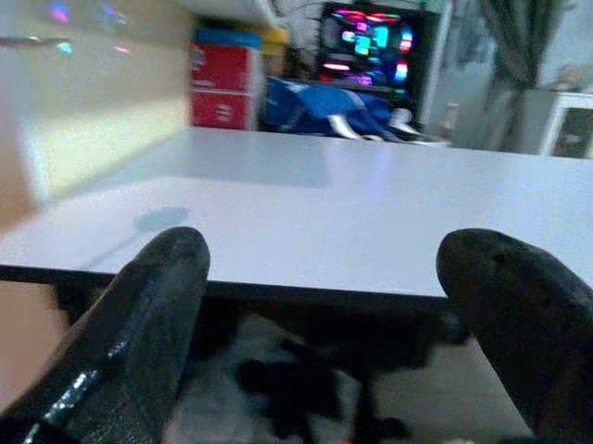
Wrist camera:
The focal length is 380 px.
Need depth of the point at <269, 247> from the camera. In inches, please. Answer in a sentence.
The point at <269, 247> is at a depth of 13.7 in.
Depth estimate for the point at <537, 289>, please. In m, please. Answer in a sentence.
The depth of the point at <537, 289> is 0.068 m.
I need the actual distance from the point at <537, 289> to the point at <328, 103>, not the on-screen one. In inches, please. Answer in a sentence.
A straight line from the point at <537, 289> to the point at <328, 103> would be 37.6 in long.
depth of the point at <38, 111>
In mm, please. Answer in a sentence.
The distance between the lens and the point at <38, 111> is 386 mm.
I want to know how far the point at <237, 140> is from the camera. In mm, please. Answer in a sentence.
The camera sees the point at <237, 140> at a depth of 814 mm.
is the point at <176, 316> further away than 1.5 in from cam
Yep
